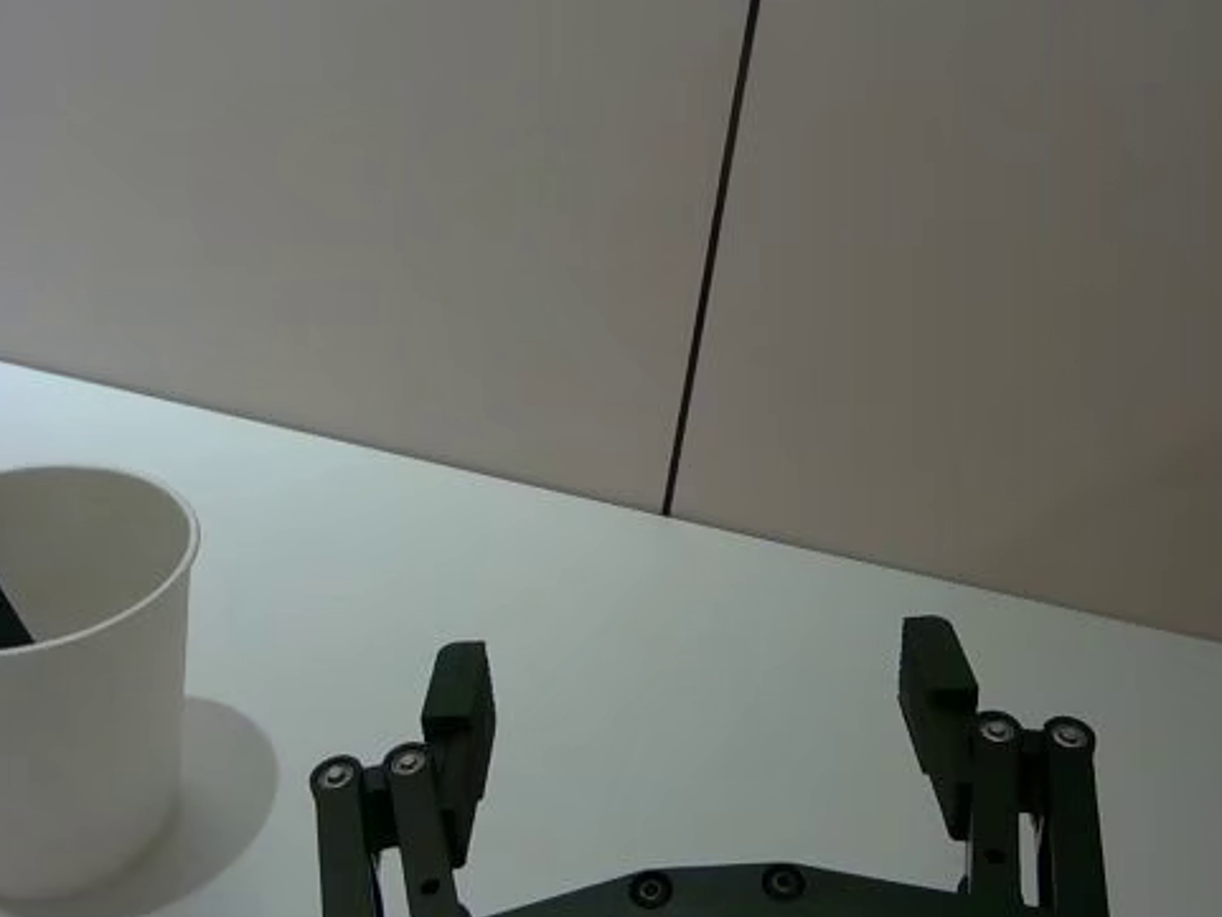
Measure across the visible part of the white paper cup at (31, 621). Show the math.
Real span: about 13.0 cm
Edges: (31, 468), (31, 897)
Apparent span = 897 - 468 = 429 px
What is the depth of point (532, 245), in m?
0.481
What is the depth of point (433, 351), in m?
0.518
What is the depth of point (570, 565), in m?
0.486
